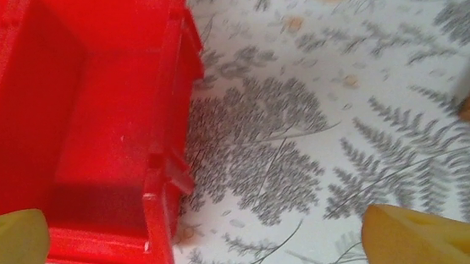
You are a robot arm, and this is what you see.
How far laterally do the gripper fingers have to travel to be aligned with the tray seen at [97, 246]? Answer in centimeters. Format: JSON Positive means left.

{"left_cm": 6.0}

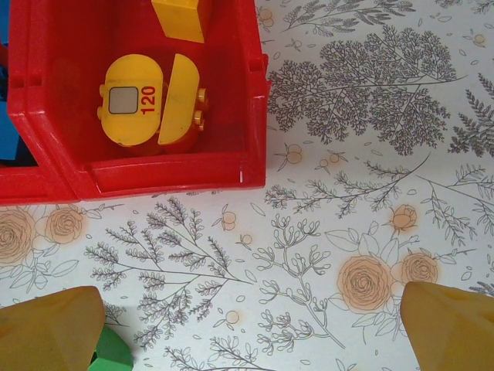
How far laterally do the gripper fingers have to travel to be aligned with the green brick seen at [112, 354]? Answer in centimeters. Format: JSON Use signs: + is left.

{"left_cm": 8.7}

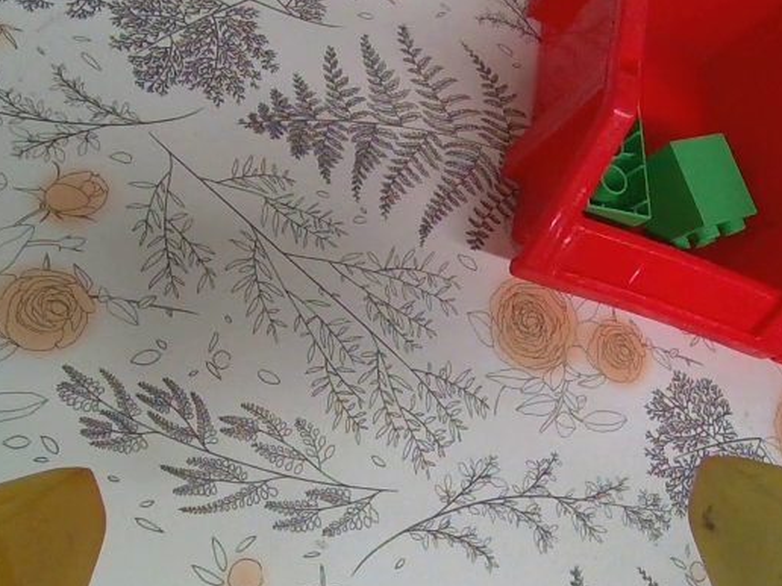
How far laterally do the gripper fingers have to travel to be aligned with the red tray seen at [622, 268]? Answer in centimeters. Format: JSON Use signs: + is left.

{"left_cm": -8.4}

